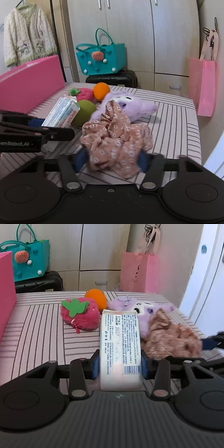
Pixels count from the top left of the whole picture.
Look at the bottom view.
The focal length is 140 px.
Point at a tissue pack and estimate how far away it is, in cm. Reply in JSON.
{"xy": [119, 346], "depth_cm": 14.1}
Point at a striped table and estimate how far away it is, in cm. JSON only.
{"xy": [38, 331], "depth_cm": 19.2}
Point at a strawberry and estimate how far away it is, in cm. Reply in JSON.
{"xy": [79, 314], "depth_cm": 19.9}
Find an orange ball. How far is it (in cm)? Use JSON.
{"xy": [96, 298], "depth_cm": 24.6}
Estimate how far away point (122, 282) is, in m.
0.885
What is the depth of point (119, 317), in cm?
15.6
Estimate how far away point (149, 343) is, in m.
0.187
